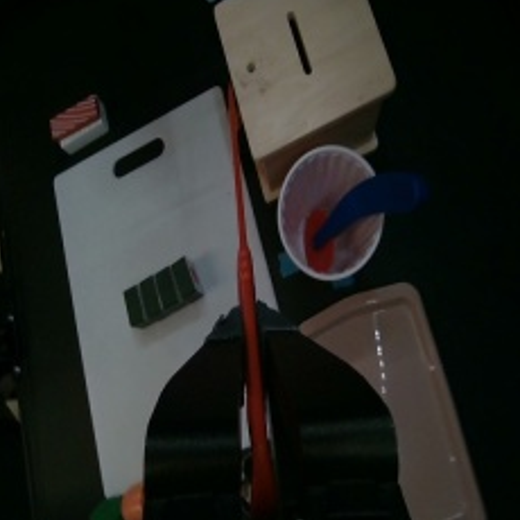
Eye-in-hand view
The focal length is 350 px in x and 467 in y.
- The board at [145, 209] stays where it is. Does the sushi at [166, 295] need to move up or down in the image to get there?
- up
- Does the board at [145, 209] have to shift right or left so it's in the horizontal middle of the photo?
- right
